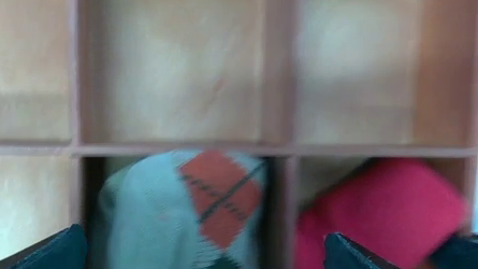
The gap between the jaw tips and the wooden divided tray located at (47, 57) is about 4.4 inches.
